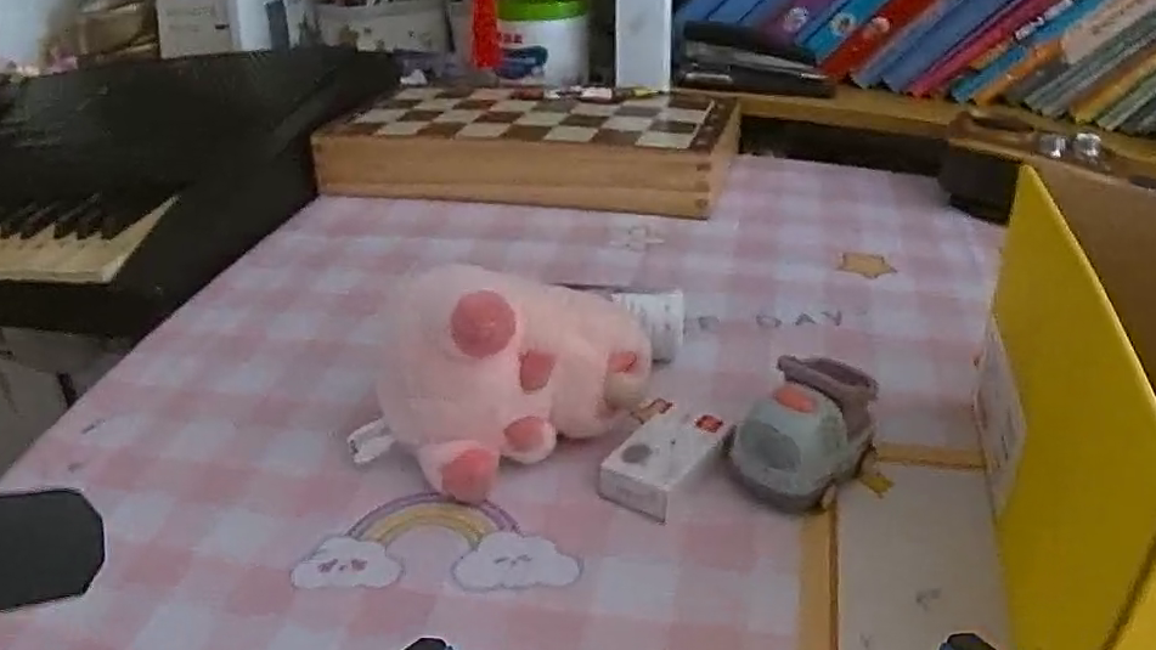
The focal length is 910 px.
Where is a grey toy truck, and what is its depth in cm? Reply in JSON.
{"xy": [804, 439], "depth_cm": 33.1}
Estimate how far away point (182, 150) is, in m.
0.593
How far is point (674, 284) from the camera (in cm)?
49.9
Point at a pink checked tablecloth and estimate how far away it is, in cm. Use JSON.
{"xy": [236, 445], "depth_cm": 36.6}
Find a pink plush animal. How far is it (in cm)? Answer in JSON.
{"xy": [503, 372], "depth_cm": 32.2}
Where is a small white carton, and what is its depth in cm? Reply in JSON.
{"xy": [664, 453], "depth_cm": 35.0}
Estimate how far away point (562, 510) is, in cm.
34.3
